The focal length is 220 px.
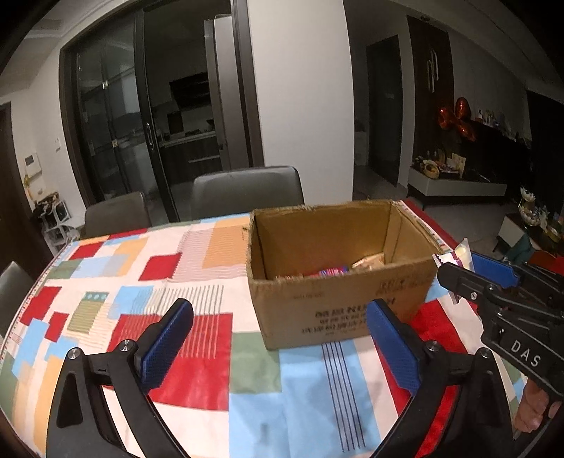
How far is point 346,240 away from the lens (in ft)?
1.171

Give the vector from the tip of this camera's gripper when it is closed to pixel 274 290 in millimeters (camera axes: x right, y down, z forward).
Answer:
(-4, 14, 75)

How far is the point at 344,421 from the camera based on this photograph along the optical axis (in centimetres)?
18.9

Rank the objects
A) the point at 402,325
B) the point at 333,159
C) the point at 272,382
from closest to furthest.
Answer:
the point at 402,325 < the point at 272,382 < the point at 333,159

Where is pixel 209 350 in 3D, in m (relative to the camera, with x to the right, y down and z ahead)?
(-0.109, 0.172, 0.293)

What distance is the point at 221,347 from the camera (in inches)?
11.72

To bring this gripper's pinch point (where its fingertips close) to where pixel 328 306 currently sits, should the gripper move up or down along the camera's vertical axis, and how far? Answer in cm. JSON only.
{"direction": "down", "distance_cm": 3.9}

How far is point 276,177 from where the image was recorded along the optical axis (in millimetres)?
678

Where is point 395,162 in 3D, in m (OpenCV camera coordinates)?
(1.558, -1.046, 2.491)

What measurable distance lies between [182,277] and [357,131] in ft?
11.391

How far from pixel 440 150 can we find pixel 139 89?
3.005 metres

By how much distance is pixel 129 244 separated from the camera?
1.895ft

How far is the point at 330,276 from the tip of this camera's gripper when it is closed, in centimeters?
8.6

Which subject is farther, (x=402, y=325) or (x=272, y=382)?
(x=272, y=382)

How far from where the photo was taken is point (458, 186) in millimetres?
1832

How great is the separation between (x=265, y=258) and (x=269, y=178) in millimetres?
388

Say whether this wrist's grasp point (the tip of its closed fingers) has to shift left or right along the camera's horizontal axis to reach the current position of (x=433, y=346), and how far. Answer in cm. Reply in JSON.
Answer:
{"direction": "right", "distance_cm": 6.3}

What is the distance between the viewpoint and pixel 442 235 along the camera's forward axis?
18.44 inches

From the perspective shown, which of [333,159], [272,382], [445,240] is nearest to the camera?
[272,382]

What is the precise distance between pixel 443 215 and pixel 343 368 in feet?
7.963

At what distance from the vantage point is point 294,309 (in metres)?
0.225

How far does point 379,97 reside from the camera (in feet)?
7.856

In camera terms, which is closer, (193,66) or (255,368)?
(255,368)

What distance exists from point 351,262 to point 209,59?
1.591 m

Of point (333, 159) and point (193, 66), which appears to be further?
point (193, 66)

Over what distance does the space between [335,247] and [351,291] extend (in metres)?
0.155

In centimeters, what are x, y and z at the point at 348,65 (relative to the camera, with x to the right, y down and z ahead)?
(42.2, -106.3, 95.6)
